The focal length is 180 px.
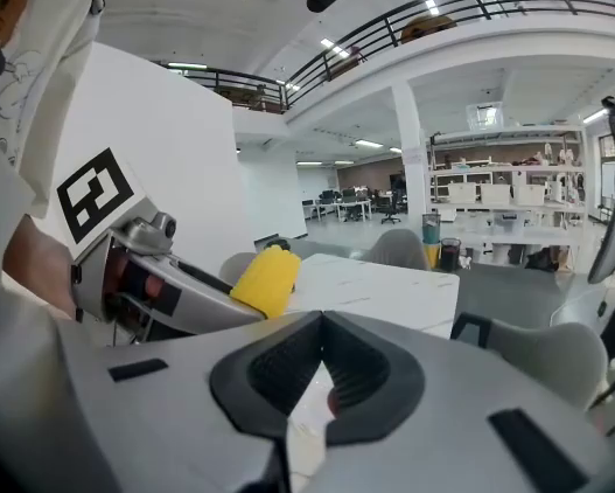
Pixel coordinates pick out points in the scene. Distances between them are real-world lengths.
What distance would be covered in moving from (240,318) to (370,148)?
19.265 feet

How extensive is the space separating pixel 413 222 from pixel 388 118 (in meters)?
2.45

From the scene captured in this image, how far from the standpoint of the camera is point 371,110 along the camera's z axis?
2454mm

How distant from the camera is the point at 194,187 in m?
1.01

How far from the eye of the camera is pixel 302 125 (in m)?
2.95

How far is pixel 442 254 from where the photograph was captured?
66.76 inches

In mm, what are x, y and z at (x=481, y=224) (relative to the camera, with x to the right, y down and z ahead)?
(2279, -224, 1687)

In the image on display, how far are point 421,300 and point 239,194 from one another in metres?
1.46

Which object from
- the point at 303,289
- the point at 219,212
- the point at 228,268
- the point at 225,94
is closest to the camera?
the point at 303,289

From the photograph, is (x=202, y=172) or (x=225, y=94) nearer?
(x=202, y=172)

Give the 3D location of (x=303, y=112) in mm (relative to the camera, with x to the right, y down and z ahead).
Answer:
(-104, -2517, 2780)

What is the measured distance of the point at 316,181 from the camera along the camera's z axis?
203.20 inches

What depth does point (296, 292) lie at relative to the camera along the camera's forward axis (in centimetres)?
64.2

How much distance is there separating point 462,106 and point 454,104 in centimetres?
23.0

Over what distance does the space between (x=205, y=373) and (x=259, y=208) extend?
4.53 meters

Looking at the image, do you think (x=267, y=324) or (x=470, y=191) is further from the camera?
(x=470, y=191)

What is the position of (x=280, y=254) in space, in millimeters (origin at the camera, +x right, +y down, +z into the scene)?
(-25, 7, 163)

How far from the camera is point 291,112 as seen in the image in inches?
115.69

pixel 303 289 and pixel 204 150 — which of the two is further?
pixel 204 150

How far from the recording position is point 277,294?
145 mm

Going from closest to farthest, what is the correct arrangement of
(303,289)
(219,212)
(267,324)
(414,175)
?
(267,324) < (303,289) < (219,212) < (414,175)

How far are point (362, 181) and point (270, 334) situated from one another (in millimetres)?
5856

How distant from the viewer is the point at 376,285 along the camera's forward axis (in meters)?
0.58
